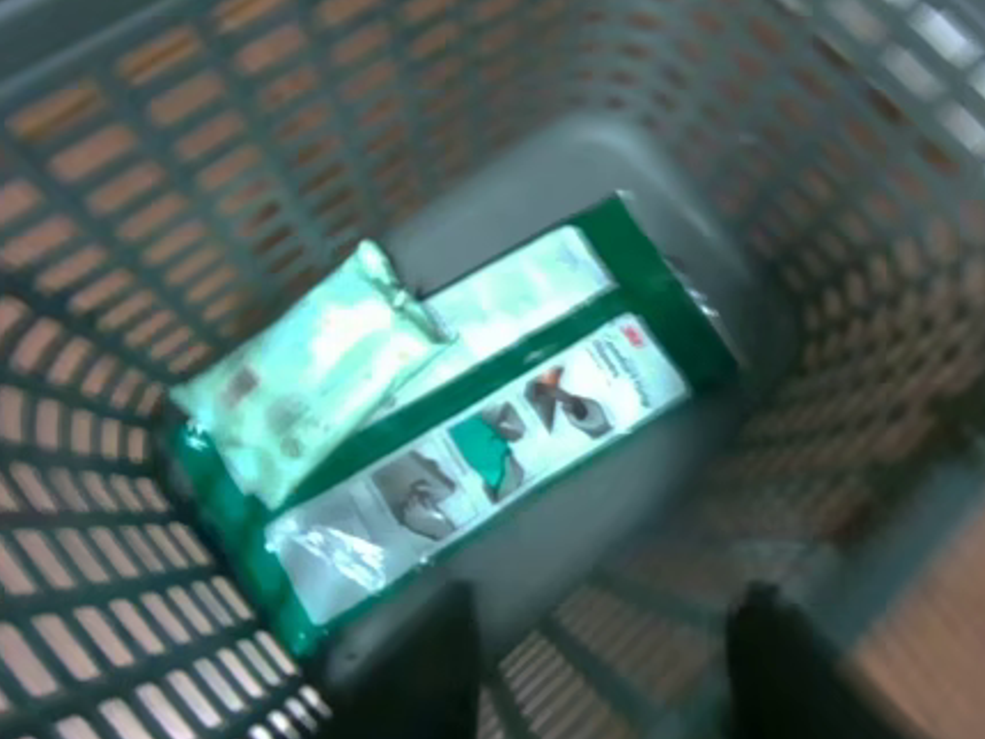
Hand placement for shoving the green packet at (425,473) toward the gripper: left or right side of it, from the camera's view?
left
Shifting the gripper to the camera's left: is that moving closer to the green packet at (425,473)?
yes
